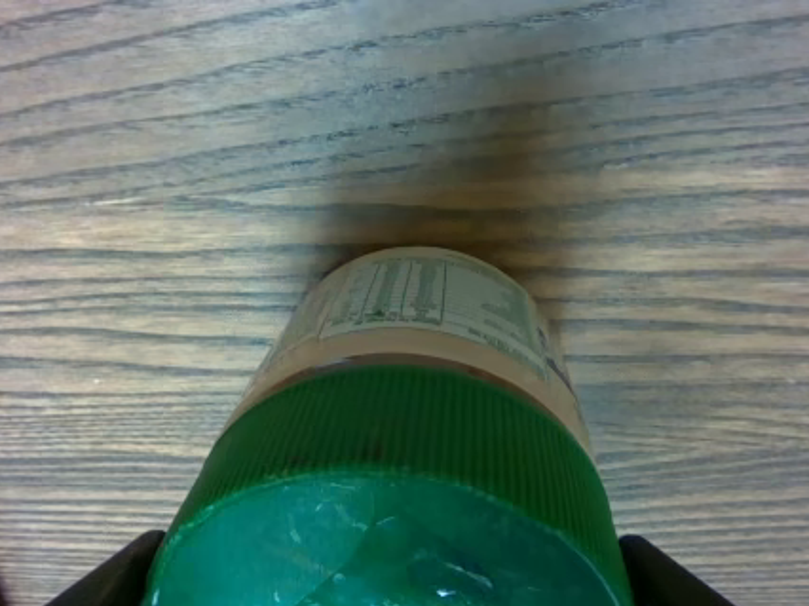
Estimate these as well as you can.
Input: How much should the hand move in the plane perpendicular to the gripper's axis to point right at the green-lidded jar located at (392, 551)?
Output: Left: 1 millimetre / up: 19 millimetres
